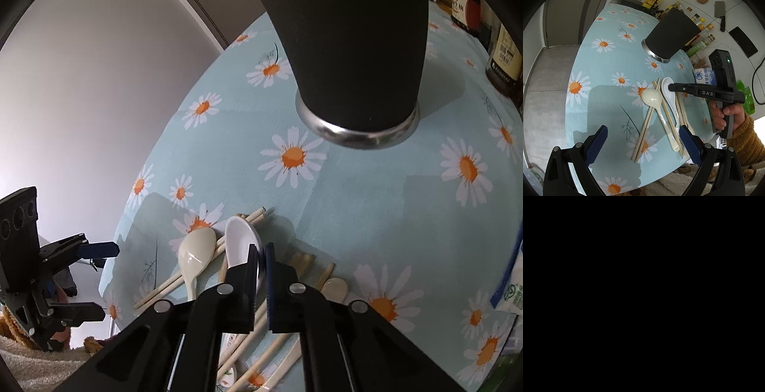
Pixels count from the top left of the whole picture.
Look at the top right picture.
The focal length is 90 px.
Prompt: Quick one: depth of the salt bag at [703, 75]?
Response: About 34.6 cm.

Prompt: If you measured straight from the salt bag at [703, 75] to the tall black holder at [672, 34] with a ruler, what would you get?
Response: About 25.6 cm.

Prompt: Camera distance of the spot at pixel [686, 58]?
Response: About 41.5 cm.

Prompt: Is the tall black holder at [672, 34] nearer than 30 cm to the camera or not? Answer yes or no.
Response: Yes.

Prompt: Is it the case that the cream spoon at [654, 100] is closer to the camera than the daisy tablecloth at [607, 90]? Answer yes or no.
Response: No.

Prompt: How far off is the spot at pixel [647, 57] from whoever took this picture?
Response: About 24.6 cm.

